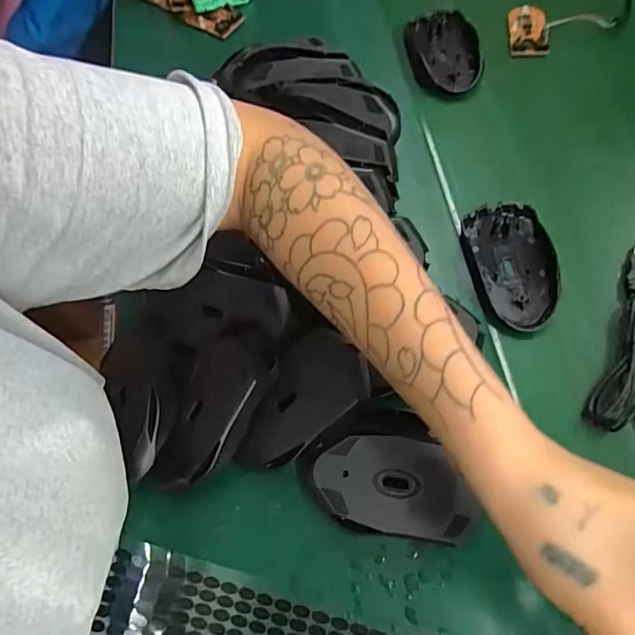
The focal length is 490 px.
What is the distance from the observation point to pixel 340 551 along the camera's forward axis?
0.31 m

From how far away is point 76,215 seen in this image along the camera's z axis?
21.0cm

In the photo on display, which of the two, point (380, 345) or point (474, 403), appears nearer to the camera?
point (474, 403)

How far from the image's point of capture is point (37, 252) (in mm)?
218

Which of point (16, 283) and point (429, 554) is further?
point (429, 554)

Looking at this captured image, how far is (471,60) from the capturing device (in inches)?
19.72

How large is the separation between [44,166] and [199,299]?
0.612 ft

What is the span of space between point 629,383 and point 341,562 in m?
0.23

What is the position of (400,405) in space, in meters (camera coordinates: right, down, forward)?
(0.056, 0.059, 0.328)

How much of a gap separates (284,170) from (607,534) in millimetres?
214

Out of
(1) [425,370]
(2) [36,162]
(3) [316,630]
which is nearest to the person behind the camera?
(2) [36,162]

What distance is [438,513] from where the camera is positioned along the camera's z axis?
293mm

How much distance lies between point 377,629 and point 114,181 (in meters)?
0.28

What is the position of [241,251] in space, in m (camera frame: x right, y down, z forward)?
(-0.056, -0.049, 0.377)

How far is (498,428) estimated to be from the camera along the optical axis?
0.20 m

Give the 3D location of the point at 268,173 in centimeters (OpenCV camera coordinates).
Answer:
(-2.5, -7.2, 25.8)

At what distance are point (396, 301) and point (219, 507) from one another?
19.8 centimetres

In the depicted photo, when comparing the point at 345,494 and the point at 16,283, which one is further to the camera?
the point at 345,494

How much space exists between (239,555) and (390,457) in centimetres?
11.9

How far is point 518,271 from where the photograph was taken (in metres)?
0.40

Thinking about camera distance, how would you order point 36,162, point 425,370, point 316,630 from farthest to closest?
point 316,630, point 425,370, point 36,162

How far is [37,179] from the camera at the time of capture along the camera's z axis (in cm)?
19.3

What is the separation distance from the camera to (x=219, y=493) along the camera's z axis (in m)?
0.34
